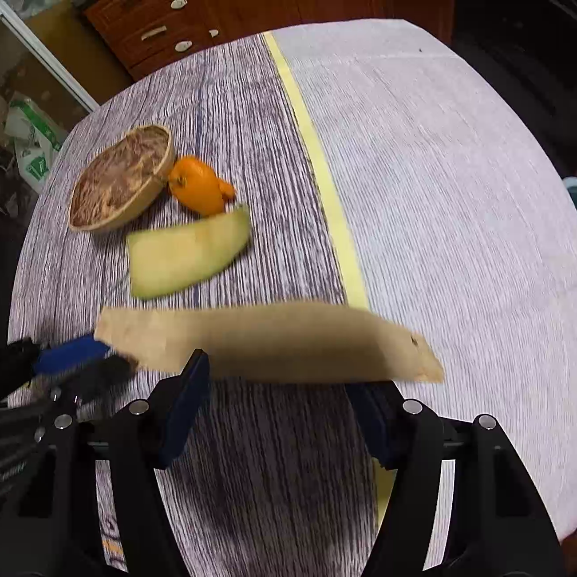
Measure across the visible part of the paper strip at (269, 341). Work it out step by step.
Physical size ≈ 3.9 cm
Opposite edges: (268, 382), (270, 303)
Apparent size = √((270 - 268)² + (382 - 303)²) = 79 px
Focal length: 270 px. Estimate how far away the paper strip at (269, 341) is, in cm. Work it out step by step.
Depth = focal length × physical size / apparent size = 270 × 3.9 / 79 = 13.3 cm
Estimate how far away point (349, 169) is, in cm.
15.7
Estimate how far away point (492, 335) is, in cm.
10.8
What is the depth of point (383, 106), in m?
0.166
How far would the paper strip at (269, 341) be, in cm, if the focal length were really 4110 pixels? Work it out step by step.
Depth = focal length × physical size / apparent size = 4110 × 3.9 / 79 = 202.9 cm
